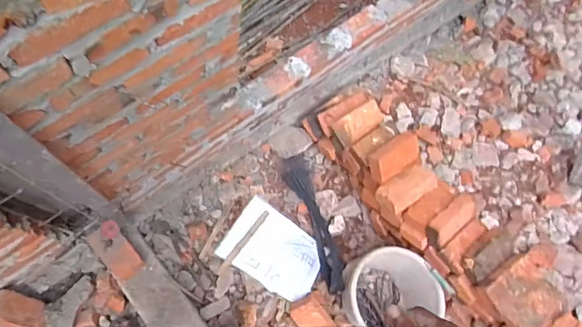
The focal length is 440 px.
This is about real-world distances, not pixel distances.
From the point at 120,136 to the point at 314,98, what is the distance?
746 millimetres

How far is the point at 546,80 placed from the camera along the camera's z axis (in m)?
1.649

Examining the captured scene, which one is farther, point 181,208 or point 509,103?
point 509,103

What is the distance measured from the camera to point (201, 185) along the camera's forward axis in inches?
53.50

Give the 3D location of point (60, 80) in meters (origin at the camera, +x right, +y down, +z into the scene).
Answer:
(-0.307, -0.110, 0.585)

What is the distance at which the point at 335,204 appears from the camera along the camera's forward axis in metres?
1.409

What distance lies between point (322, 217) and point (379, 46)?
652 mm

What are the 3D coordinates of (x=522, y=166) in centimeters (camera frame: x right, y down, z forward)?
(79.9, 0.9, 151.6)

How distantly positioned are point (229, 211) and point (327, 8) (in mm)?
1302

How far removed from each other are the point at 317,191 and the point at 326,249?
190 mm

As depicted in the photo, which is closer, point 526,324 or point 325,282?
point 526,324

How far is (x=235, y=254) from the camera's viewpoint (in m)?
1.331

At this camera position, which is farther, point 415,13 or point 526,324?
point 415,13

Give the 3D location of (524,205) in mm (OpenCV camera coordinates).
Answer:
(787, 142, 1483)

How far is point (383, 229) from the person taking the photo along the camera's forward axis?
1351 millimetres

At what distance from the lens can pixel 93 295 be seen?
4.050ft

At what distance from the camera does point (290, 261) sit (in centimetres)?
135.4

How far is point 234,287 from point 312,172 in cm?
43.2

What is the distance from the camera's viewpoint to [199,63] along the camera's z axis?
2.652 ft

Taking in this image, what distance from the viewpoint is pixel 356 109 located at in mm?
1291

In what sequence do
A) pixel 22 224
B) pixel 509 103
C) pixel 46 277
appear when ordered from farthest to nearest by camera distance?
pixel 509 103 → pixel 46 277 → pixel 22 224

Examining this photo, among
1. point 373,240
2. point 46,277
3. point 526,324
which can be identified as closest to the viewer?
point 526,324

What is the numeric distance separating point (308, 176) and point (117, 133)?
71.7cm
